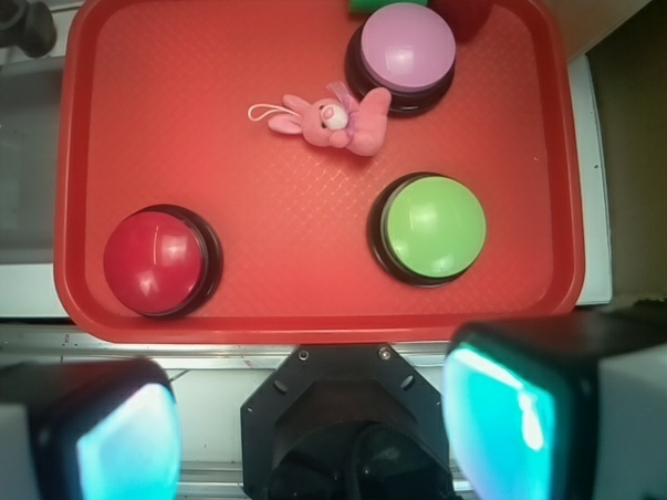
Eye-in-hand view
Tell me how far into the scene point (475,169) sits, measured from the camera. (Unit: centimeters)
Answer:
29.7 centimeters
Tell me how far into the scene point (496,205) sits, measured from the camera. (Unit: centimeters)
Answer:
29.7 centimeters
Tell me how far into the scene point (29,275) sits, measured from the camera. (Unit: centimeters)
Answer:
26.9 centimeters
Tell me how far into the scene the green button seen at (433,228) sits, measured from the camera. (Unit: centimeters)
Answer:
25.6 centimeters
Tell me how far into the scene the tray seen at (199,166) sits, measured from the camera. (Unit: centimeters)
Answer:
28.0 centimeters
Tell me how far into the scene point (221,230) sits, measured from the camera. (Unit: centimeters)
Answer:
27.9 centimeters
Give me the depth of point (258,419). (Unit: centimeters)
Answer:
26.1 centimeters
